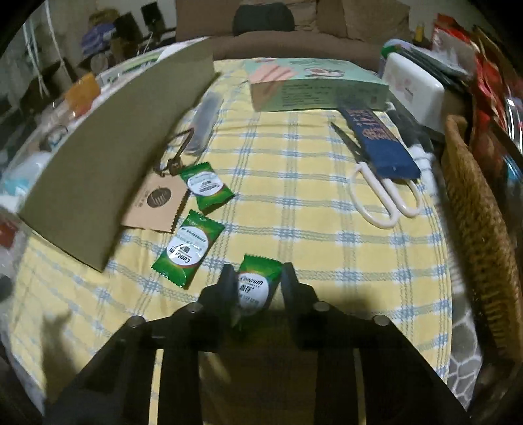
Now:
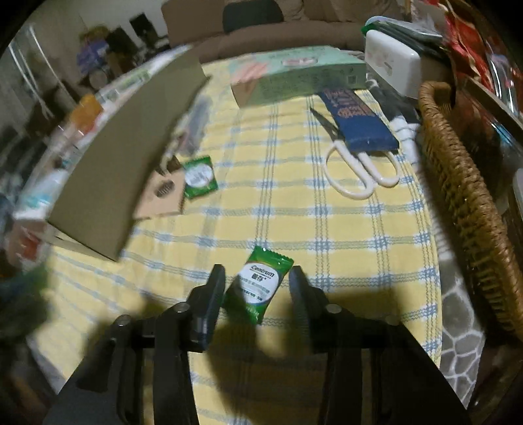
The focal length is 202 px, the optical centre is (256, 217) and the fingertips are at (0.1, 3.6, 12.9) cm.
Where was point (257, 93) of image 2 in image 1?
[276, 98]
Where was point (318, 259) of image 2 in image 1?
[345, 291]
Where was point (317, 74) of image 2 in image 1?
[341, 88]
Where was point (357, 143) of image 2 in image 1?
[384, 168]
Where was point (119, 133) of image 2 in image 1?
[116, 119]
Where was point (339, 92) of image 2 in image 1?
[360, 111]
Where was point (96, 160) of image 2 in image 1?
[86, 146]
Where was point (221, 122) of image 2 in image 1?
[233, 123]
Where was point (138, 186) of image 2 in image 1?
[133, 185]
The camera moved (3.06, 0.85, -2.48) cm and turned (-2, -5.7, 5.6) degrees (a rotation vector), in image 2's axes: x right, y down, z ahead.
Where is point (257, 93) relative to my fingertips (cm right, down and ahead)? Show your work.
In image 1: (276, 98)
Lens distortion: large, but it mostly cancels out here
With the camera's turn undone = (276, 98) rotated by (2, 5.7, -5.6) degrees = (285, 84)
Parallax in x = 285 − 257 = 28 px
Pixels from centre = 285 − 256 = 29 px
Depth = (focal length × move right − pixels from centre × move ahead) ÷ parallax = (202 × 3.06 − 29 × (-2.48)) ÷ 28 = (618.12 − (-71.92)) ÷ 28 = 690.04 ÷ 28 = 24.6 cm
Right of the camera ≈ 0.1 cm
Down from the camera ≈ -17.4 cm
Offset = (right, down, depth) − fingertips = (0.1, -17.4, 24.6) − (0.1, 3.6, 12.9) = (0.0, -21.0, 11.7) cm
If I closed now, would that point be between the fingertips? no
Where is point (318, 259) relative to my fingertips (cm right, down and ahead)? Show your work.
In image 1: (345, 291)
Lens distortion: too large to triangulate
Depth by eye ≈ 13.7 cm
Right of the camera ≈ 4.4 cm
Down from the camera ≈ 3.0 cm
Offset = (right, down, depth) − fingertips = (4.4, 3.0, 13.7) − (0.1, 3.6, 12.9) = (4.3, -0.6, 0.8) cm
If I closed now, would that point be between the fingertips? maybe
